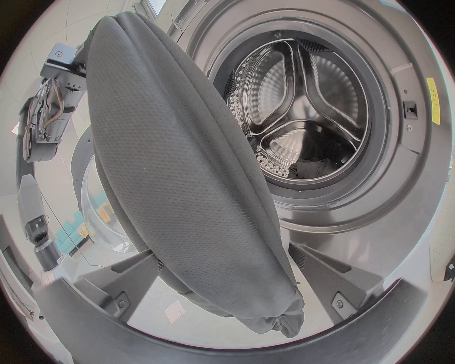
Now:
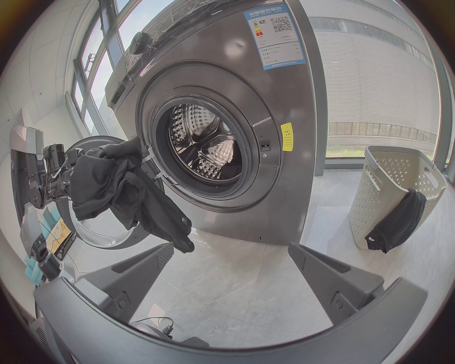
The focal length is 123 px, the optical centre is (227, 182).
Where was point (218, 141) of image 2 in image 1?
[284, 132]
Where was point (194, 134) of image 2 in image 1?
[253, 123]
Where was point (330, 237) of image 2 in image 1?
out of view
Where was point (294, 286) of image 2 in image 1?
out of view
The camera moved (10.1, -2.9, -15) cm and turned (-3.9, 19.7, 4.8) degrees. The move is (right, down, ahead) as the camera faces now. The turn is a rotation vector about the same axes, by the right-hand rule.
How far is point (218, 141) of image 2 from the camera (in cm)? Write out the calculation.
In image 1: (284, 132)
Lens distortion: too large to triangulate
Depth: about 60.9 cm
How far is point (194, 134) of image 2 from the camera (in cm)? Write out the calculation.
In image 1: (253, 123)
Lens distortion: small
Corrected for the turn = (253, 123) rotated by (3.9, -19.7, -4.8) degrees = (205, 112)
Shift in y = 112 - 134 = -22 px
Pixels from centre = 112 - 182 = -70 px
Depth = (focal length * move down - pixels from centre * move ahead) / shift = (123 * (-2.9) - (-70) * (-15)) / (-22) = (-356.7 - 1050) / (-22) = -1406.7 / (-22) = 63.9 cm
